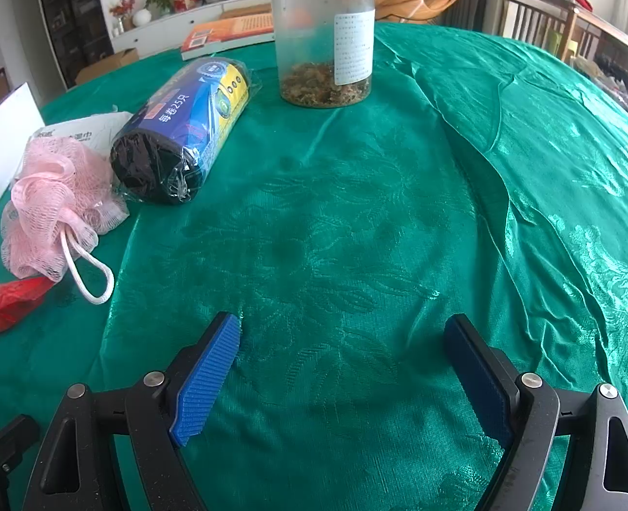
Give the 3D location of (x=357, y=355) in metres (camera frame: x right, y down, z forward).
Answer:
(0.017, 0.039, 0.113)

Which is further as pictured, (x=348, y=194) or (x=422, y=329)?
(x=348, y=194)

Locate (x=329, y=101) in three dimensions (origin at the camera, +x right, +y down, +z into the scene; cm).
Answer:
(1.1, -12.3, 22.0)

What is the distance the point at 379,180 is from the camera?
169mm

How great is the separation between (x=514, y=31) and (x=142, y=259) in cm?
255.4

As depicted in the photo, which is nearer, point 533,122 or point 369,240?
point 369,240

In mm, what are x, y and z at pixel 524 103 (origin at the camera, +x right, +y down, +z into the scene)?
(221, -159, 231)

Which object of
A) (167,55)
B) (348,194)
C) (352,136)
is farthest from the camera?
(167,55)

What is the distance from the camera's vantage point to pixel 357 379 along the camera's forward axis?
108 mm

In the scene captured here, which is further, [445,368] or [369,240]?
[369,240]

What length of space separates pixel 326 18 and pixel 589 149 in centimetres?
27.1

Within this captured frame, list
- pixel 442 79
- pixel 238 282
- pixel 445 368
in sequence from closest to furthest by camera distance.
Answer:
pixel 445 368
pixel 238 282
pixel 442 79

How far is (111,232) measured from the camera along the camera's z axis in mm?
163

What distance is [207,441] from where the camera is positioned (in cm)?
9.6

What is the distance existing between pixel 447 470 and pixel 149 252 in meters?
0.17

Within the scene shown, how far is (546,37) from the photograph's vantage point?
1102 millimetres

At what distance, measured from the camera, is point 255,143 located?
0.20 metres

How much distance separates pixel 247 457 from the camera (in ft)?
0.30

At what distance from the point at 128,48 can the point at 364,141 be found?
10.374 ft

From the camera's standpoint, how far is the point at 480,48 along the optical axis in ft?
1.14

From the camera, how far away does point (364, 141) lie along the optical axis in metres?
0.19

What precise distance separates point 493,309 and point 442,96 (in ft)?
0.68

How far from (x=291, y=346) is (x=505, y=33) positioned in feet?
8.34
